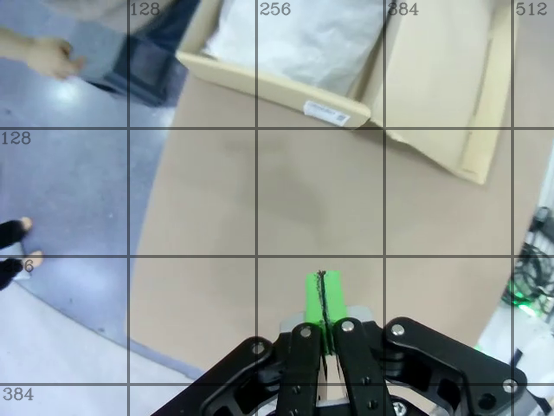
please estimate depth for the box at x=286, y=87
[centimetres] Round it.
29 cm

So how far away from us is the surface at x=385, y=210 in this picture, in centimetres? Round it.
43 cm

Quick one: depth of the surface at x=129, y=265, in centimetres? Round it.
143 cm

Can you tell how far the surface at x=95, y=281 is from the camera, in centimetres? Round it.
146 cm

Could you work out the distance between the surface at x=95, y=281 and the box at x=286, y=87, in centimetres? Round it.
161 cm

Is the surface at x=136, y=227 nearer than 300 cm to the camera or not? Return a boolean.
true

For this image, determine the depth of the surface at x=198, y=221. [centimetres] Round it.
44 cm

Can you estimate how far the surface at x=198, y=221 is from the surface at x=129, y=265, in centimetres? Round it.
120 cm

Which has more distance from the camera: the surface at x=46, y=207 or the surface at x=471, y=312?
the surface at x=46, y=207

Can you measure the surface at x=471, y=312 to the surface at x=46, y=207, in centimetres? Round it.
191 cm

